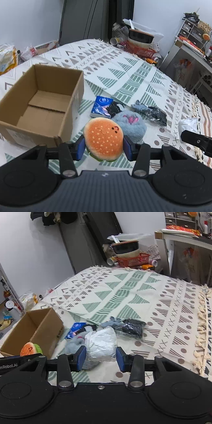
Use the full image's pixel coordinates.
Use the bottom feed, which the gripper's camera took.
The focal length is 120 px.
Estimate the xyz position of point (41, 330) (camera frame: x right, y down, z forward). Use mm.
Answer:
(-183, 35, 309)

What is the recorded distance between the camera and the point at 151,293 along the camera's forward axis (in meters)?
0.435

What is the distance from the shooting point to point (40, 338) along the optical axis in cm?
30.3

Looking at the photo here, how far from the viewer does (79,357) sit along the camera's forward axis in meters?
0.100

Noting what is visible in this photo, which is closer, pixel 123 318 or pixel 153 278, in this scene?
pixel 123 318

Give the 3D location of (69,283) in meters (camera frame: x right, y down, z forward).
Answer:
(-0.210, -0.204, 0.672)

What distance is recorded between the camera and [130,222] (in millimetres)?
804

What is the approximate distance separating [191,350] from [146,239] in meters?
0.720

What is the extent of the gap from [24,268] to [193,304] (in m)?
1.611

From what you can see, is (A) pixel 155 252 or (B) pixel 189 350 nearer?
(B) pixel 189 350

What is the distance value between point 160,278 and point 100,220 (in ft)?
2.083

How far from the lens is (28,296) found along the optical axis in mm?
1168

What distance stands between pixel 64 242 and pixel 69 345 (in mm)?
1698

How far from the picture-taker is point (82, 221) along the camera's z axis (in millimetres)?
1043

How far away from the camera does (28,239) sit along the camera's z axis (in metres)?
1.015

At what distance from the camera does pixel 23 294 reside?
3.812 feet

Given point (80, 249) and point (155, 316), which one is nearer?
point (155, 316)

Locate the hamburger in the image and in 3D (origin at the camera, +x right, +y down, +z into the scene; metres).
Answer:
(31, 349), at (-0.138, 0.058, 0.189)
